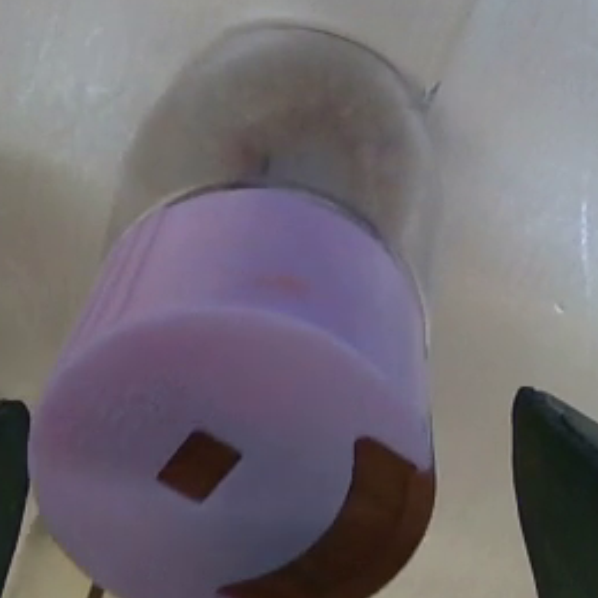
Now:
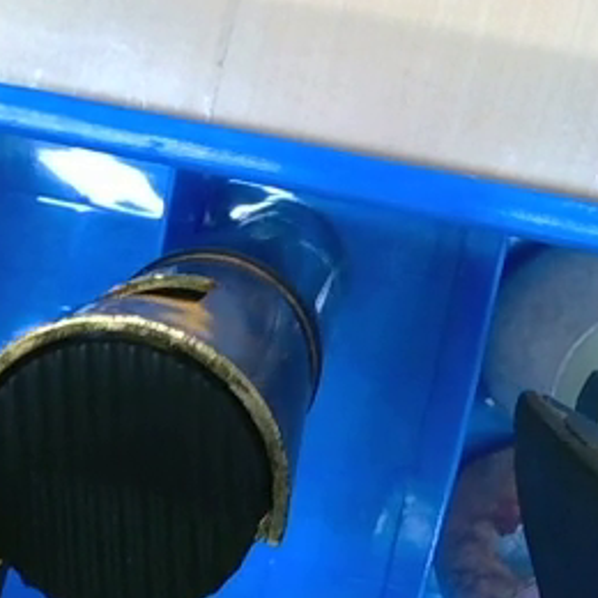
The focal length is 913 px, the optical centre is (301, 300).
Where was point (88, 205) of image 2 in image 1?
out of view
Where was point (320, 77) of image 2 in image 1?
out of view
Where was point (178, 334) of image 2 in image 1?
moved
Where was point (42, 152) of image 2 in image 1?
out of view
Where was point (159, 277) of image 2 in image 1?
moved
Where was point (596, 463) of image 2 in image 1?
on the gripper
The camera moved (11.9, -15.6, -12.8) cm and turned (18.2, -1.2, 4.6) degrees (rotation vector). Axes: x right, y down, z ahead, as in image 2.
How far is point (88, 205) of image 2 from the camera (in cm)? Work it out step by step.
Match in image 1: out of view, so can't triangulate
Depth ~ 28.1 cm
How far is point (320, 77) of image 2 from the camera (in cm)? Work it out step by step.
Match in image 1: out of view, so can't triangulate
Depth ~ 27.5 cm
